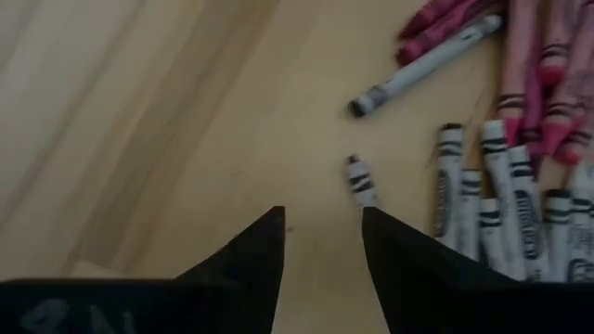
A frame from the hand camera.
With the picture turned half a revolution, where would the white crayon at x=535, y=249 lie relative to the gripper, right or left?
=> Left.
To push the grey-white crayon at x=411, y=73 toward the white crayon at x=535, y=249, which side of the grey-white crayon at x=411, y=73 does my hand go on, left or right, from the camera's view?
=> Left.
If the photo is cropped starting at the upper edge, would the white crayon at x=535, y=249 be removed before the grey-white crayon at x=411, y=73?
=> No.
